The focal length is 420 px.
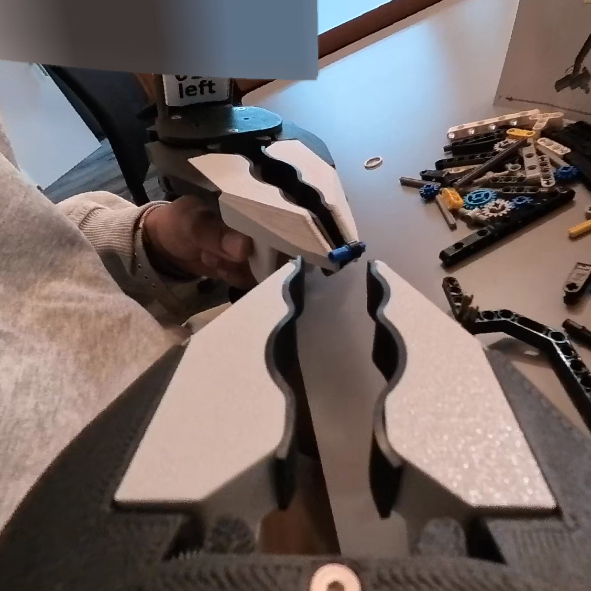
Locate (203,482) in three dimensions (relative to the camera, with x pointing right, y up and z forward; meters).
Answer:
(-0.014, -0.029, 0.067)

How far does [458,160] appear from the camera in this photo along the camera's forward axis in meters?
0.307

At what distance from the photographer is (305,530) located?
17.0 cm

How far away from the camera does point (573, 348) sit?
6.34 inches

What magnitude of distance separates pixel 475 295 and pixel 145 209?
236 millimetres

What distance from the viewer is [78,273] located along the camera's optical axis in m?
0.262

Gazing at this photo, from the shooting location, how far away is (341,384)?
210 mm

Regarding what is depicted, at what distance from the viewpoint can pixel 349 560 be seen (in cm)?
5.2

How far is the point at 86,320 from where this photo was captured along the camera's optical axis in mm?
235

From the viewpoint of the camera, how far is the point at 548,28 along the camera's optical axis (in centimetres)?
29.4

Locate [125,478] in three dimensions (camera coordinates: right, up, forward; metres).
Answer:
(-0.026, -0.029, 0.069)

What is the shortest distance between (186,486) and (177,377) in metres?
0.026

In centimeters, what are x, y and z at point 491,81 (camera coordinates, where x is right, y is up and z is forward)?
(19.4, 20.9, 39.6)

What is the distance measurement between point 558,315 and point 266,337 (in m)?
0.155

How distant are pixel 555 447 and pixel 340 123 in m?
0.465

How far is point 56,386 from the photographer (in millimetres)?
206
